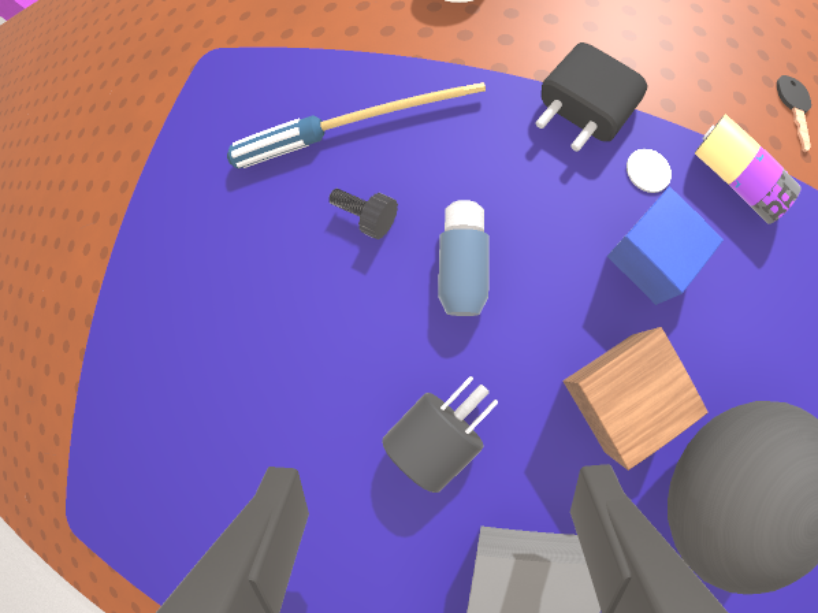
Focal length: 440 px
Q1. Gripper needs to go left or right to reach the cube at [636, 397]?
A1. right

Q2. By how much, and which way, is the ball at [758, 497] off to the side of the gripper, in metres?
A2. right by 0.097

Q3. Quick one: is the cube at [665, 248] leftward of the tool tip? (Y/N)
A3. N.

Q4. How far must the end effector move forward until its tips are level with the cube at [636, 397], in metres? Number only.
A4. 0.029

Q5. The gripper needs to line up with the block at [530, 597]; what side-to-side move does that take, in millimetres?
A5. right by 34

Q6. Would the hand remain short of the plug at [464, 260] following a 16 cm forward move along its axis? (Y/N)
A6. N.

